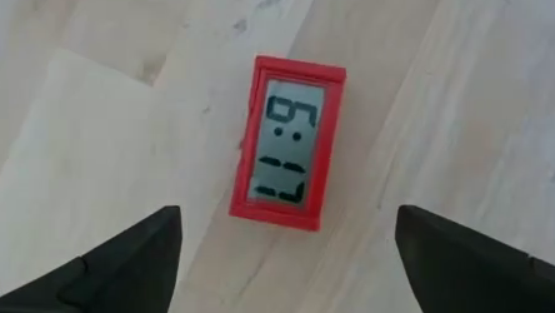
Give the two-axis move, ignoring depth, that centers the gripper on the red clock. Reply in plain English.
Aiming the tool tip at the red clock without moving forward requires 0.4 centimeters right and 0.2 centimeters up.

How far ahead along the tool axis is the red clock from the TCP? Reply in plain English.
To be level with the red clock, the gripper must still advance 3.9 centimeters.

